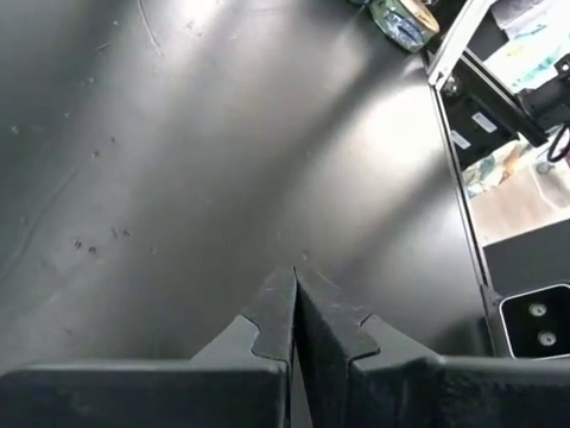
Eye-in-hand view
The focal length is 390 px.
Input: What's the planar correction from the current tool axis to the gold-lidded tin at (403, 17)?
Output: The horizontal and vertical correction to target the gold-lidded tin at (403, 17) is 5.6 inches to the right and 4.7 inches up.
Input: By how much should the gripper move forward to bring its tips level with the gold-lidded tin at (403, 17)?
Output: The along-axis distance from the fingertips to the gold-lidded tin at (403, 17) works out to 14.5 inches.
